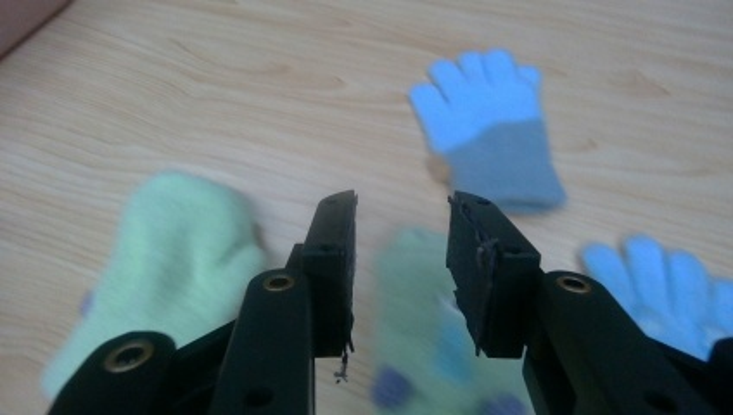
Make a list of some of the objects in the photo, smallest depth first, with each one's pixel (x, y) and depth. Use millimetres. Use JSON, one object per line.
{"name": "green mitten", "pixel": [426, 362], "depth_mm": 164}
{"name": "green mitten", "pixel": [182, 263], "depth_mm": 172}
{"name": "blue glove", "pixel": [671, 296], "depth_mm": 175}
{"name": "blue glove", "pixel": [481, 113], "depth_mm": 230}

